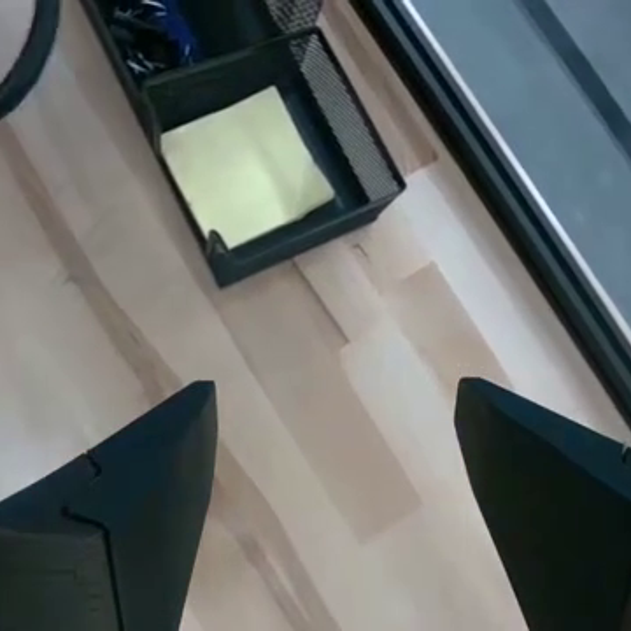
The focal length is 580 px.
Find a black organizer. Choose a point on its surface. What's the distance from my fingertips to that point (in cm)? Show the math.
Where the fingertips would meet: pixel (354, 412), depth ≈ 10.9 cm
Black organizer: pixel (265, 49), depth ≈ 33.0 cm
Forward = object depth - fingertip depth = 33.0 - 10.9 = 22.1 cm
Right of the fingertips ≈ -2.9 cm
Down from the fingertips ≈ -17.1 cm
Straight-line distance = √(forward² + right² + down²) = √(22.1² + (-2.9)² + (-17.1)²) = 28.1 cm
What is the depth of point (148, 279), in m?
0.310
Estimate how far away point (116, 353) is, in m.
0.299
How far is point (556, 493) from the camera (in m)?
0.075
